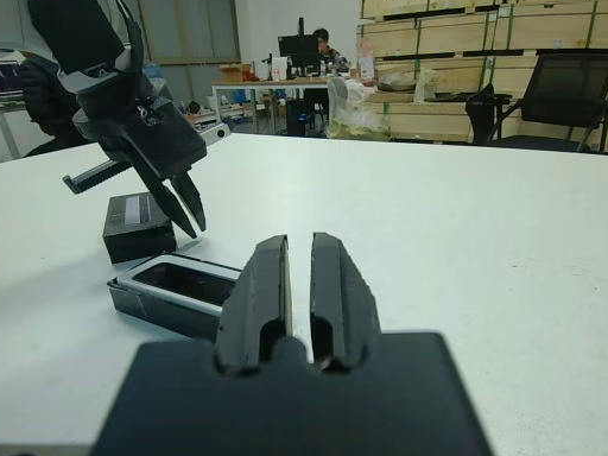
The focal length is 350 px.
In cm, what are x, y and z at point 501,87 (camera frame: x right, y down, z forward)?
(147.6, -104.6, 273.8)

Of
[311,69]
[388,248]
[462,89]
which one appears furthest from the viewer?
[311,69]

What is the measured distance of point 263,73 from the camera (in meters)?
4.098

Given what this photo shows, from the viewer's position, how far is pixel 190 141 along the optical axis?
0.917 feet

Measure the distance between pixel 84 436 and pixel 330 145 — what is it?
63.5cm

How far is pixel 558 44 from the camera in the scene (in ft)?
8.011

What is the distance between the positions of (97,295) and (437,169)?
0.456m

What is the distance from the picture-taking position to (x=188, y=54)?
4.762m

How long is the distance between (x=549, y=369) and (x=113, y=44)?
1.069ft

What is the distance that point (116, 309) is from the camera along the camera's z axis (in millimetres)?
231

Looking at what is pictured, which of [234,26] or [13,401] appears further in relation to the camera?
[234,26]

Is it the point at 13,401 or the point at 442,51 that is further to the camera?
the point at 442,51

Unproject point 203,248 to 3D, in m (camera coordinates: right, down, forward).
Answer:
(-0.091, 0.019, 0.316)

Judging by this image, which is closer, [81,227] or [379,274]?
[379,274]

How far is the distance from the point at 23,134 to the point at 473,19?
362.1 cm

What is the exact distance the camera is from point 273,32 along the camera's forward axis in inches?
190.04

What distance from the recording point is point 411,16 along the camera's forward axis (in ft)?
10.261

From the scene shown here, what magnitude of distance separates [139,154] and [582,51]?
10.064 ft

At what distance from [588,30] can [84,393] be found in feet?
10.472

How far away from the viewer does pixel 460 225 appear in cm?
33.8

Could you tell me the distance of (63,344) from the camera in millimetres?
204

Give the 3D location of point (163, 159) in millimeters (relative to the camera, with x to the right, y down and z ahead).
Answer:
(-107, -52, 273)

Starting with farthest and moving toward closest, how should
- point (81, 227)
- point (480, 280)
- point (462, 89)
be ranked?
point (462, 89)
point (81, 227)
point (480, 280)
